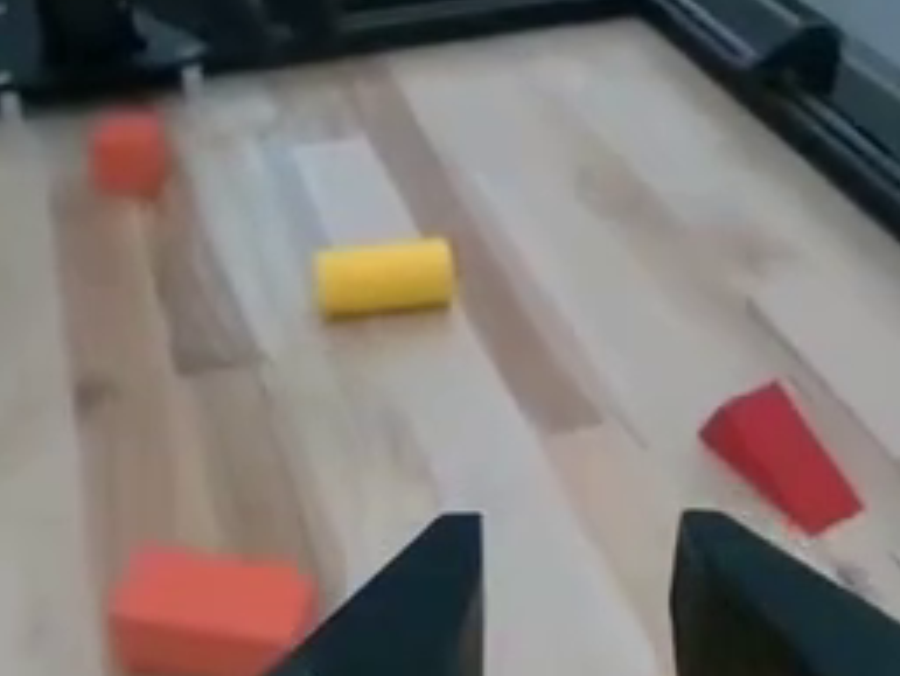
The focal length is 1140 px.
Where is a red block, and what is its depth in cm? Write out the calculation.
Position in the image: (758, 432)
Opposite edges: (730, 402), (843, 516)
Size in pixels = sqrt((843 - 730)^2 + (516 - 402)^2) = 161 px
Actual size ≈ 6.0 cm
Depth = focal length * actual size / size in pixels = 1140 * 6.0 / 161 = 42.5 cm
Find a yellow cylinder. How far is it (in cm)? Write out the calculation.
Position in the image: (376, 278)
Opposite edges: (316, 285), (452, 271)
Size in pixels = sqrt((452 - 316)^2 + (285 - 271)^2) = 137 px
Actual size ≈ 6.1 cm
Depth = focal length * actual size / size in pixels = 1140 * 6.1 / 137 = 50.8 cm
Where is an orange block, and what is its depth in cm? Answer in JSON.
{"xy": [204, 611], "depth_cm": 35.7}
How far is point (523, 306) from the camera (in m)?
0.530
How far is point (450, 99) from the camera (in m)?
0.693
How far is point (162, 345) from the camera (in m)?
0.506
